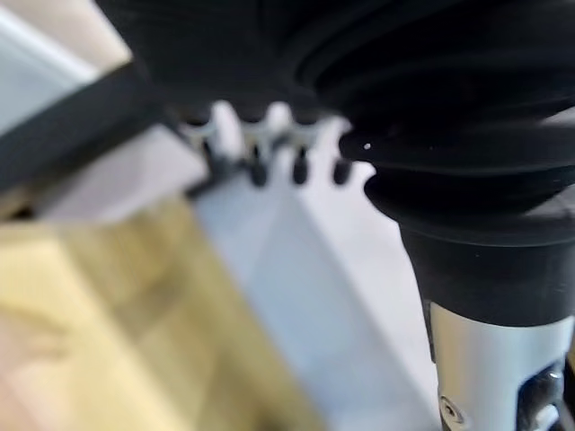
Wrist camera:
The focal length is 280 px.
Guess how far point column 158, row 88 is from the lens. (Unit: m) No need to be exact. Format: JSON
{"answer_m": 0.09}
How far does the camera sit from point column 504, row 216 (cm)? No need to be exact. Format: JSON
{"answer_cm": 6}
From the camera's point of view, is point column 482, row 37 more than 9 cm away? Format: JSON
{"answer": false}
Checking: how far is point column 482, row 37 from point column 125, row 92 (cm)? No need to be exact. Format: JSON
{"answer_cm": 15}
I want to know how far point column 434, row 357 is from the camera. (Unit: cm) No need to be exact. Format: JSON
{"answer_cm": 11}
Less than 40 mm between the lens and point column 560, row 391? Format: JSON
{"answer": false}
